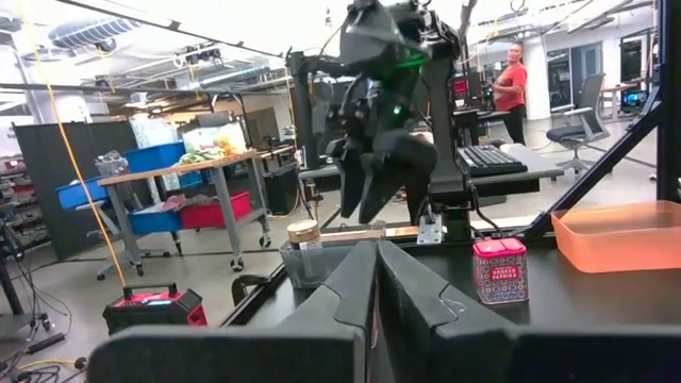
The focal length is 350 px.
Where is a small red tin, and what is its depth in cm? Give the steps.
Location: (500, 253)
Edge pixels: (499, 240), (503, 302)
Size in pixels = sqrt((503 - 499)**2 + (302 - 240)**2) = 62 px
Physical size ~ 9.0 cm
Distance = focal length * physical size / size in pixels = 350 * 9.0 / 62 = 50.8 cm
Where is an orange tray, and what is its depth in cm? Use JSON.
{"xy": [613, 238], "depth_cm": 50.8}
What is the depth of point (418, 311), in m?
0.064
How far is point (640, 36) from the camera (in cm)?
388.8
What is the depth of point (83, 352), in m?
2.197
